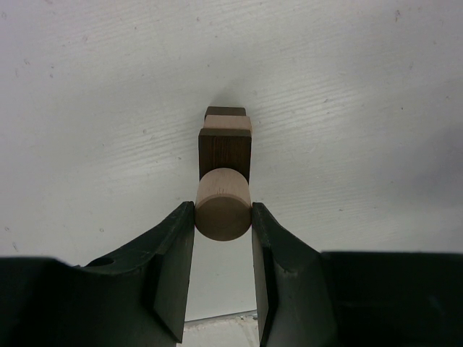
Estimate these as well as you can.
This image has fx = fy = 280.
**If a loop walks image rows from top to bottom, which of the light tan block seen at (230, 123) or the light tan wooden cylinder seen at (223, 206) does it hit last?**
the light tan wooden cylinder

**If the photo is cropped starting at the lower edge, would the light tan wooden cylinder seen at (223, 206) be removed before the light tan block seen at (230, 123)?**
yes

